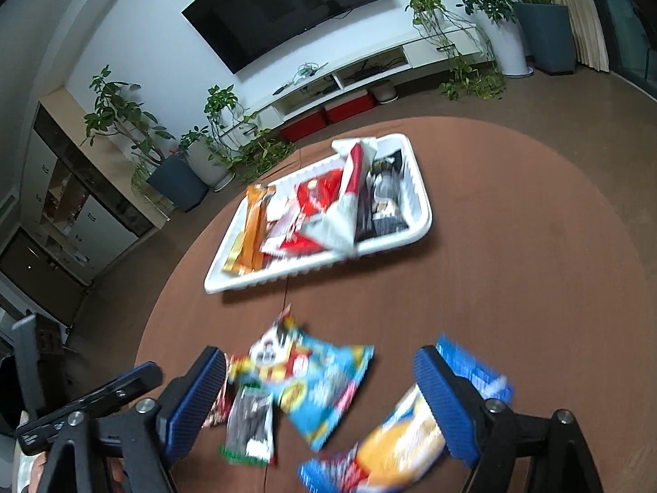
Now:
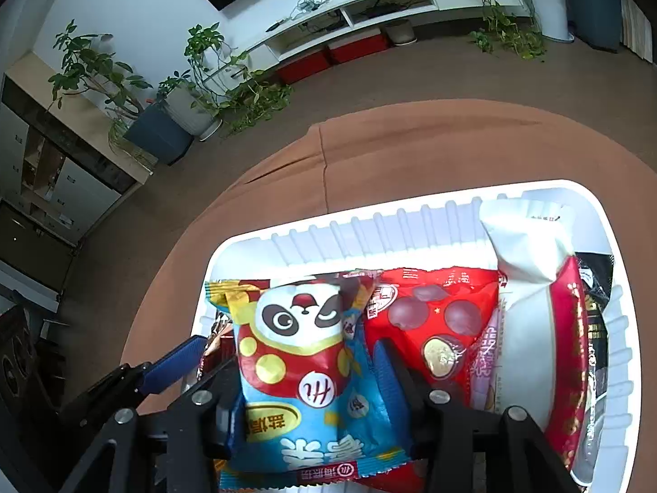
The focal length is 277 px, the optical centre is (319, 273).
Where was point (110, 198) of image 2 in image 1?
[127, 241]
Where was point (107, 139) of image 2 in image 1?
[130, 182]
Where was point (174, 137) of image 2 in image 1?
[192, 186]
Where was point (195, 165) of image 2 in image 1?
[210, 212]
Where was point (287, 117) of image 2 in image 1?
hidden
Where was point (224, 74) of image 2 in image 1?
[238, 131]
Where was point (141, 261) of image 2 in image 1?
[157, 292]
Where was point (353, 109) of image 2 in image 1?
hidden
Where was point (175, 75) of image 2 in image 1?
[195, 129]
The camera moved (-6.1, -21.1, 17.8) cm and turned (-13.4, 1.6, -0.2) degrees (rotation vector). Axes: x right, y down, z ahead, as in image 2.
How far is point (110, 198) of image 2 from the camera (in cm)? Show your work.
Same point in image 1: (127, 241)
Lens distortion: too large to triangulate
Depth ≈ 262.2 cm
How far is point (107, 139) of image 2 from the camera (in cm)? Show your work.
Same point in image 1: (130, 182)
Lens distortion: too large to triangulate
Depth ≈ 190.9 cm
